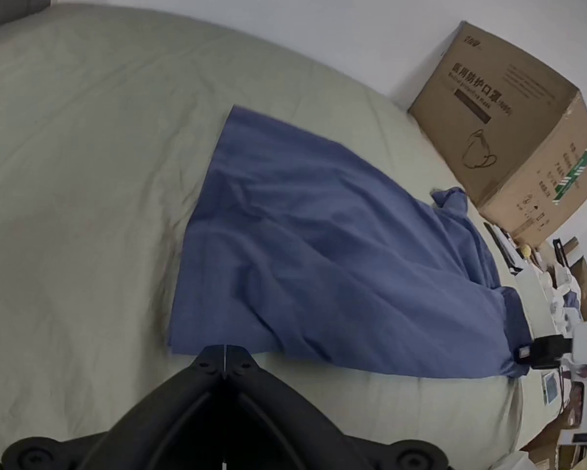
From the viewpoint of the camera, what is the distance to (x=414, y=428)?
217mm

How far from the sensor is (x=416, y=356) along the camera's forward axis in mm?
258

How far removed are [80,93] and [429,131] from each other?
1091mm

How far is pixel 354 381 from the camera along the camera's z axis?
21.6 cm

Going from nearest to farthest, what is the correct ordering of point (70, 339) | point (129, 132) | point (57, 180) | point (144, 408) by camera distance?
point (144, 408) → point (70, 339) → point (57, 180) → point (129, 132)

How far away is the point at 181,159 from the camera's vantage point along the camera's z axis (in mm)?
266

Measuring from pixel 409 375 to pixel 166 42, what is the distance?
0.725 metres

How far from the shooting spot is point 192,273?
0.196 meters

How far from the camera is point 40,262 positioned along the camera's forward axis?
0.139m

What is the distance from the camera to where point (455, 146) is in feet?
2.741

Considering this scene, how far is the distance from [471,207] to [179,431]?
33.04 inches

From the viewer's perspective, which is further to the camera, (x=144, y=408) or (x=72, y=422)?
(x=72, y=422)

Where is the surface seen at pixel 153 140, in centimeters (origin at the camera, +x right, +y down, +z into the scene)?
(-15.0, -10.6, 26.4)

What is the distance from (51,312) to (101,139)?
0.628 ft

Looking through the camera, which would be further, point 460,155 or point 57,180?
point 460,155

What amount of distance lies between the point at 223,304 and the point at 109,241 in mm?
101

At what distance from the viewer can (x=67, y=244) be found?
0.158 m

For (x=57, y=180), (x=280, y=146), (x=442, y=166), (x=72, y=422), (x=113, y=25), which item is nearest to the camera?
(x=72, y=422)

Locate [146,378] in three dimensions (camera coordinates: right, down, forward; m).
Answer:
(-0.087, 0.092, 0.141)

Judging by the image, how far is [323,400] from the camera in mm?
193

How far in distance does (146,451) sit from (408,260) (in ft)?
1.134

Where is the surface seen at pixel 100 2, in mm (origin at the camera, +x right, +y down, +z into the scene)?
(-625, -851, 579)

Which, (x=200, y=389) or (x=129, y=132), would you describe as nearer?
(x=200, y=389)
